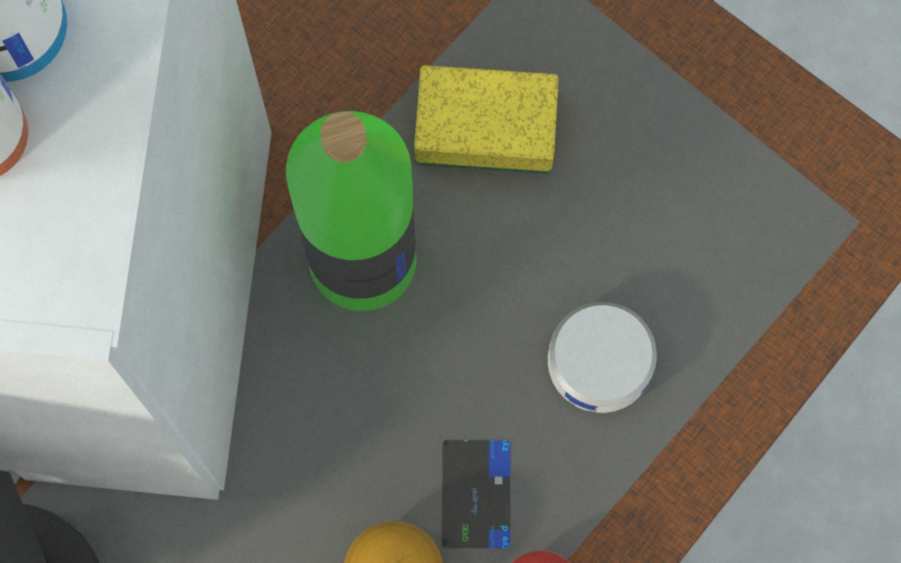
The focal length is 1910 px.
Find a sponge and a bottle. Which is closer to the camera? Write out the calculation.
Sponge: pixel (486, 119), depth ≈ 155.2 cm
Bottle: pixel (354, 208), depth ≈ 131.2 cm
Compare the depths: 131.2 < 155.2
Closer: bottle
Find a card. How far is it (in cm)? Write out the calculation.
Location: (476, 494)
Edges: (475, 440), (475, 547)
Size in pixels = 547 − 440 = 107 px
Physical size ≈ 8.5 cm
Depth = focal length × physical size / size in pixels = 1910 × 8.5 / 107 = 151.7 cm
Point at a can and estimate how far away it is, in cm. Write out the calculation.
Location: (602, 357)
Edges: (577, 406), (626, 307)
Size in pixels = √((626 − 577)² + (406 − 307)²) = 110 px
Physical size ≈ 8.8 cm
Depth = focal length × physical size / size in pixels = 1910 × 8.8 / 110 = 152.8 cm
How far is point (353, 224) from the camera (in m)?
1.324
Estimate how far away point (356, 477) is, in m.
1.517
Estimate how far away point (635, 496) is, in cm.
151.4
